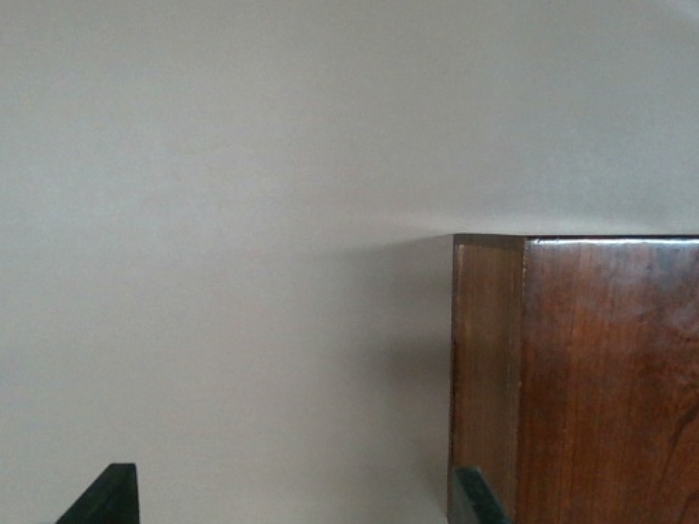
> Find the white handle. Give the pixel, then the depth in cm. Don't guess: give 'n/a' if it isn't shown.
n/a
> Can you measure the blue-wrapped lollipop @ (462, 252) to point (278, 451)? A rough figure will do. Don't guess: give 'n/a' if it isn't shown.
n/a
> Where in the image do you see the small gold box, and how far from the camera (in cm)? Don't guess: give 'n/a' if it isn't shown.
n/a
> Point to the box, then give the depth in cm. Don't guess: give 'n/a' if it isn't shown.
(626, 398), 42 centimetres
